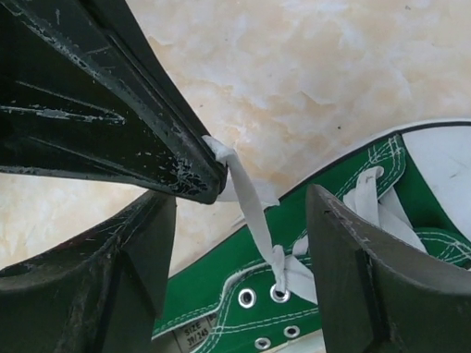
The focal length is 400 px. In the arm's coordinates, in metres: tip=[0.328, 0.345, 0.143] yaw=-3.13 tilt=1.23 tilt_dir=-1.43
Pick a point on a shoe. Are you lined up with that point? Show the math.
Shoe: at (445, 180)
Going straight down, the gripper lands at: (237, 194)
Offset right in the image ≈ 0.082 m
Offset up in the image ≈ 0.017 m
Image right, in the arm's axes = (cos(yaw), sin(yaw)) = (cos(-3.13), sin(-3.13)) = (-1.000, -0.012)
Image up, in the arm's axes = (-sin(yaw), cos(yaw)) = (0.012, -1.000)
Move = offset right × image right + offset up × image up = 0.082 × (-1.000, -0.012) + 0.017 × (0.012, -1.000) = (-0.082, -0.018) m
Target = tip + move = (0.328, 0.345) + (-0.082, -0.018) = (0.246, 0.327) m
Distance to move = √((-0.082)² + (-0.018)²) = 0.084 m
Lined up (within 0.02 m)? 0.084 ≥ 0.02, so no
